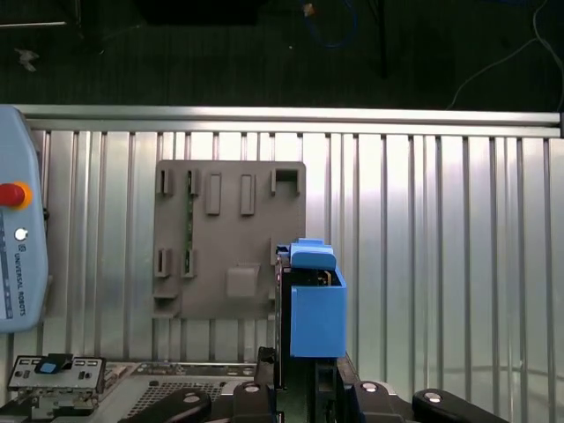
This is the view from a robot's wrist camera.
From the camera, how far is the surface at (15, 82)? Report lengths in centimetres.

129.9 centimeters.

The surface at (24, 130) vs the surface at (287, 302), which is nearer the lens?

The surface at (287, 302).

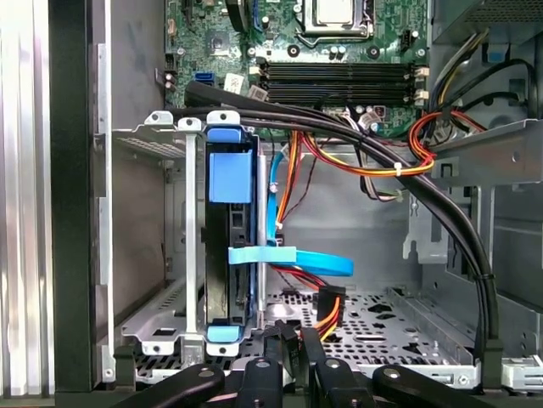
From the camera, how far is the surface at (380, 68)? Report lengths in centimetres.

30.9 centimeters.

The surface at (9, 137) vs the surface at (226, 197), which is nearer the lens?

The surface at (226, 197).

